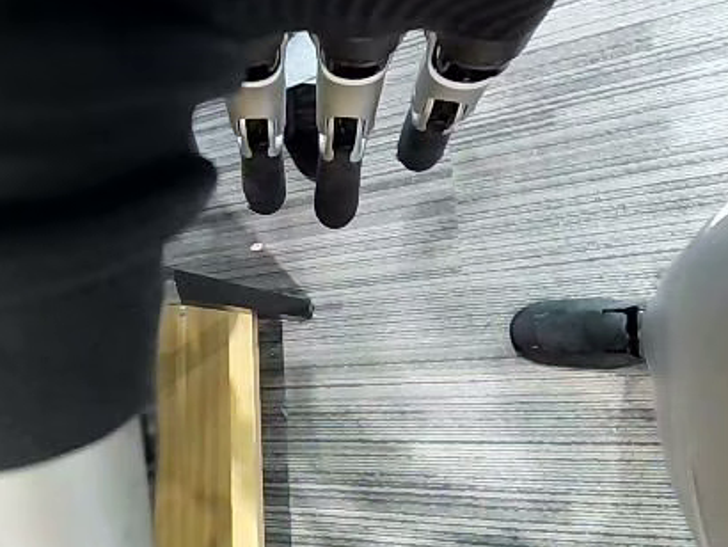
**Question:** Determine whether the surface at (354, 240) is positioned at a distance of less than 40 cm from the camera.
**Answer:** No

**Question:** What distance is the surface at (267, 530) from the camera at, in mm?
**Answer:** 636 mm, roughly.

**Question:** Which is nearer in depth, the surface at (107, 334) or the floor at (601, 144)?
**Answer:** The surface at (107, 334) is nearer.

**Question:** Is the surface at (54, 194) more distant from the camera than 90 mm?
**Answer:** No

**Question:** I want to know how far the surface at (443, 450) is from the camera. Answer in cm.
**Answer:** Roughly 58.3 cm.

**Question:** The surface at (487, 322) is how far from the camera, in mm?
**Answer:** Estimated at 579 mm.

